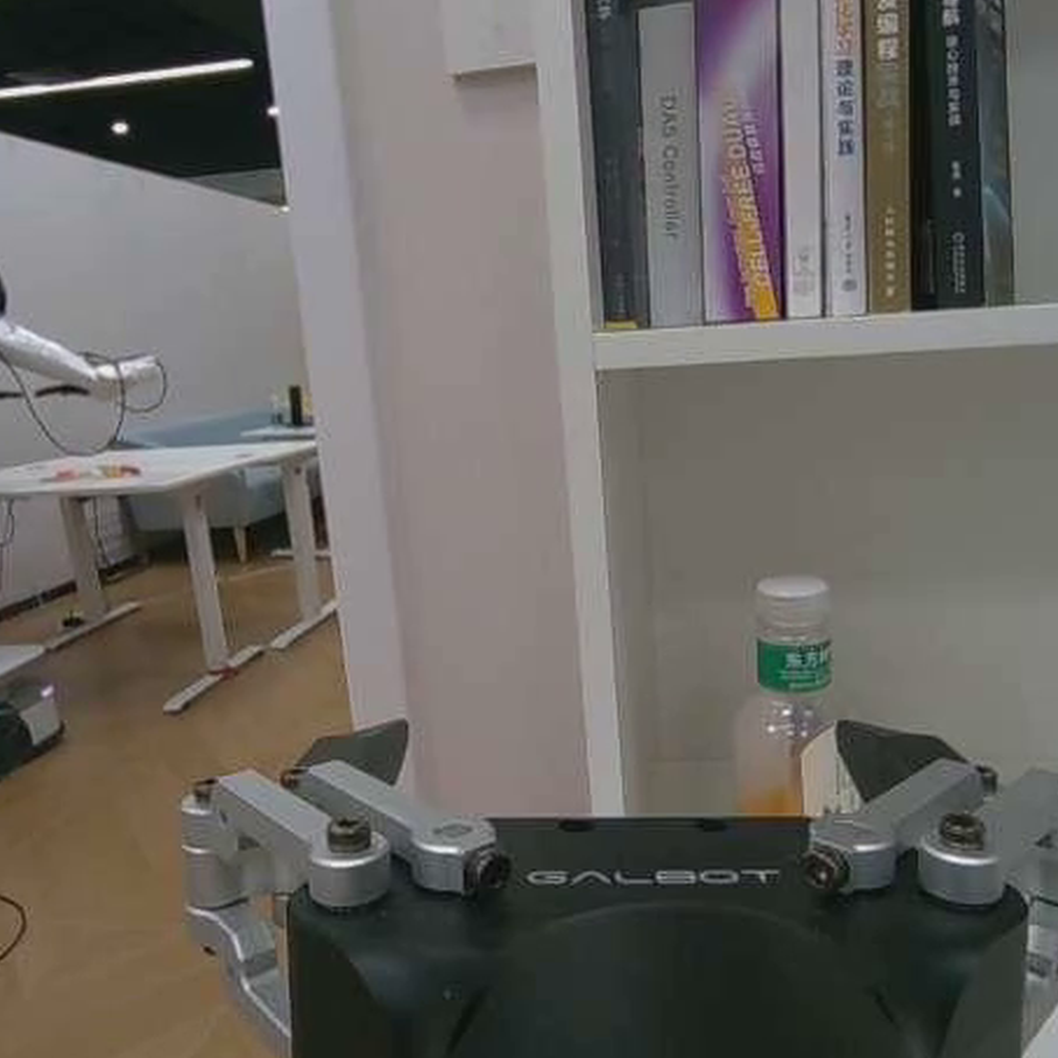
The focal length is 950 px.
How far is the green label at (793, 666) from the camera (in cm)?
50.1
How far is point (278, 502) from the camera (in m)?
4.591
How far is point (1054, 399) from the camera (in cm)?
66.4
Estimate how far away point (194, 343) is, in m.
4.833
